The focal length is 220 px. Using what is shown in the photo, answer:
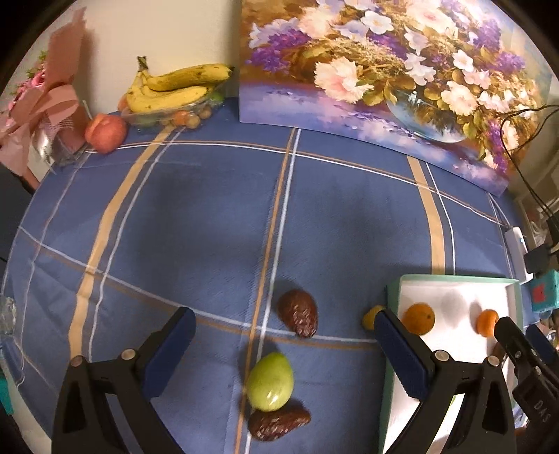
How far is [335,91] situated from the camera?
0.248 metres

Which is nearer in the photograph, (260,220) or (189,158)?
(260,220)

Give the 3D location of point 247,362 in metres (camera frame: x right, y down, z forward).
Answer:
(-0.032, 0.107, 0.174)

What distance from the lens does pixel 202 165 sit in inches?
10.29

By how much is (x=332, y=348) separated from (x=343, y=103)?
1.058ft

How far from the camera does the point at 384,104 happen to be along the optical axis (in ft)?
0.804

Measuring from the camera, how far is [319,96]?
0.850 ft

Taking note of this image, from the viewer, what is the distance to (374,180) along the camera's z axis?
26.7 centimetres

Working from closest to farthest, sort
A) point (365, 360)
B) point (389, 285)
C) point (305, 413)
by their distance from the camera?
point (305, 413) → point (365, 360) → point (389, 285)

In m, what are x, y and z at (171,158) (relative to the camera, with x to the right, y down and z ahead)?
(-0.163, -0.128, 0.266)

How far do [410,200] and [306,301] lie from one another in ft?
0.686

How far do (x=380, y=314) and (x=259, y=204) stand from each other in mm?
179

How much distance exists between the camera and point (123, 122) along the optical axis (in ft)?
0.883

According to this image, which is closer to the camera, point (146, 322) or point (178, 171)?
point (146, 322)

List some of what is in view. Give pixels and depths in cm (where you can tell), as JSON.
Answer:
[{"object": "dark date", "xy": [299, 317], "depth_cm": 17.2}, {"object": "tray", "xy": [393, 292], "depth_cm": 18.9}, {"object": "red apple", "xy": [105, 133]}, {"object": "small yellow fruit", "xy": [369, 316], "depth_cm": 18.3}, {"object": "green fruit", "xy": [270, 381], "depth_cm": 14.2}]

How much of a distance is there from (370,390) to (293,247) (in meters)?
0.170

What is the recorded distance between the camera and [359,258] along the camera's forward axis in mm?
219

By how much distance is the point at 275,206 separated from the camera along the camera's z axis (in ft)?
0.783
